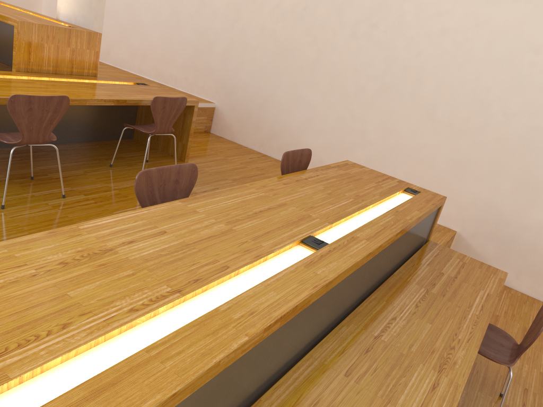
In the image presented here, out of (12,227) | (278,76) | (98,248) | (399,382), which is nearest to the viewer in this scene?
(98,248)

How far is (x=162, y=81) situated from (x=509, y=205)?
442 cm

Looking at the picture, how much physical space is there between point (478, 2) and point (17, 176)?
4016mm

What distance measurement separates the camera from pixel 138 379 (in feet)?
3.31

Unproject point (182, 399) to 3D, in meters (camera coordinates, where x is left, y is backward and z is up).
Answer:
(0.20, -1.04, -0.43)

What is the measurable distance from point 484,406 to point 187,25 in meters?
5.15

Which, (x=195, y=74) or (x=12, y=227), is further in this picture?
(x=195, y=74)

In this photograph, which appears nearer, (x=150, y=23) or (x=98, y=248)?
(x=98, y=248)

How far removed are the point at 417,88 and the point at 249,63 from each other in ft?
6.50

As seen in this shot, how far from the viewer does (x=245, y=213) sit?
6.70ft

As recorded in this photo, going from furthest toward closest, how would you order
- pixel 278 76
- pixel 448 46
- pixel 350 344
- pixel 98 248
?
pixel 278 76, pixel 448 46, pixel 350 344, pixel 98 248

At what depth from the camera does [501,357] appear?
249 centimetres

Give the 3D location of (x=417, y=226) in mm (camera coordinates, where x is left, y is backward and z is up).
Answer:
(-842, -2720, -133)

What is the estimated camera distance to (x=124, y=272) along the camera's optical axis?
54.4 inches

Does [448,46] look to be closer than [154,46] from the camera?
Yes

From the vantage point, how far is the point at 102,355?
108 centimetres

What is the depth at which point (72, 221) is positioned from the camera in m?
2.89

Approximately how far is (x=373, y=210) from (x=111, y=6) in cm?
554

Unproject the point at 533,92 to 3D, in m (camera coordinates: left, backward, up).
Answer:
(-2.24, -4.02, 0.95)

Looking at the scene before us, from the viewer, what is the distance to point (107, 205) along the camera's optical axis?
3215 millimetres

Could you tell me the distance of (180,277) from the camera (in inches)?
56.2

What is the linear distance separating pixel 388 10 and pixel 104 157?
301 centimetres

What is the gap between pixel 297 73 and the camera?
17.0 feet
